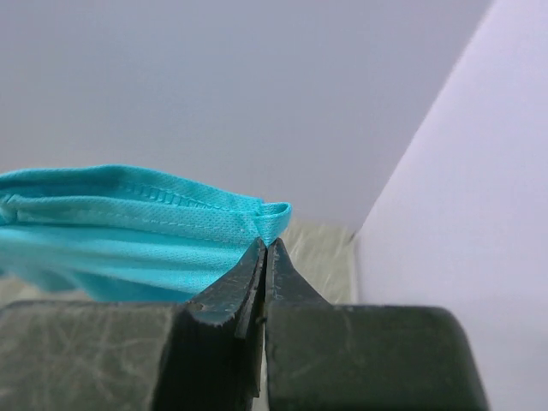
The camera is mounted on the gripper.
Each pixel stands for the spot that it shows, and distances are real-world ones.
- I'm wondering how far point column 197, row 30 is from point column 410, row 161. Round it.
- 46 cm
- What is the distance between the camera and point column 197, row 30? Round it.
- 55 cm
- What is the distance between the camera and point column 335, row 284? Round it.
- 79 cm
